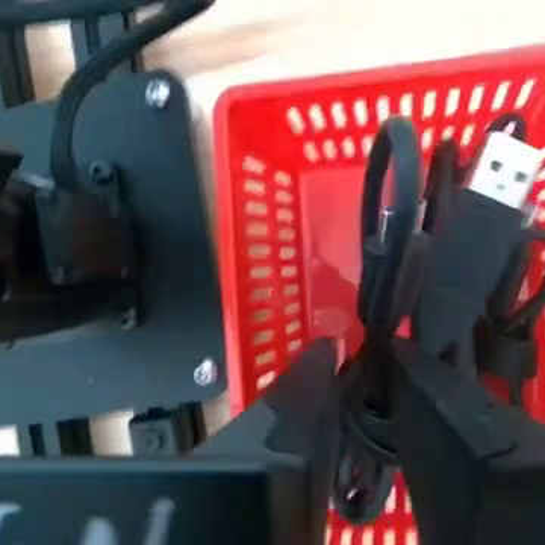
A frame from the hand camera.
Based on the image, should the gripper go right or left to steer clear of the red basket at (295,126)?
=> right
In the photo, does the red basket at (295,126) lie right or left of the plug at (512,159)?
=> left
